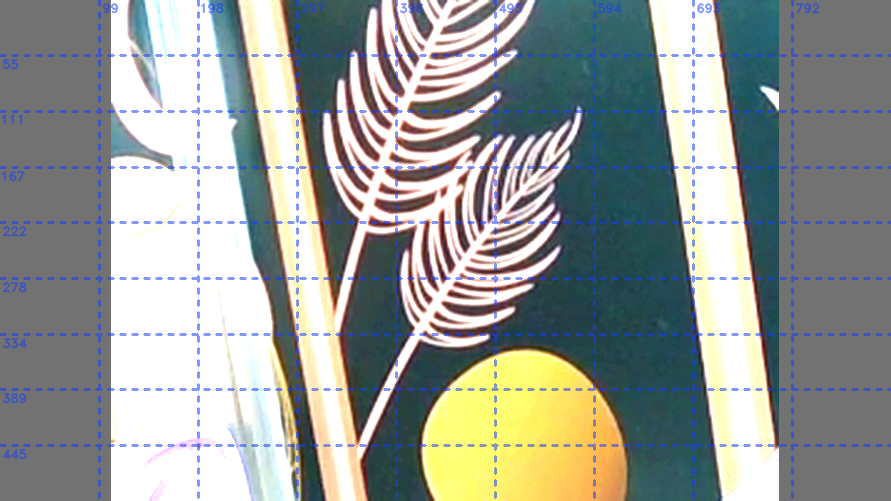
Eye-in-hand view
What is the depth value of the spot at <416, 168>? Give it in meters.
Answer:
0.833
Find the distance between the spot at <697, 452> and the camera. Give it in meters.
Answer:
0.742
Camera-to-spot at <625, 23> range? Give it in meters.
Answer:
0.757
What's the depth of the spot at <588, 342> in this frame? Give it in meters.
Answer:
0.777
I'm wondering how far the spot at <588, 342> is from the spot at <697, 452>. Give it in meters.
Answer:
0.117
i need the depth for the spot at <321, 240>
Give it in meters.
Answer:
0.875
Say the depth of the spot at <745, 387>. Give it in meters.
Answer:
0.728
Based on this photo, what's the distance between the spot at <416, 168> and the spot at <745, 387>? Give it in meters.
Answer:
0.312
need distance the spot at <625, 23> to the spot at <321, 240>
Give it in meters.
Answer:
0.308
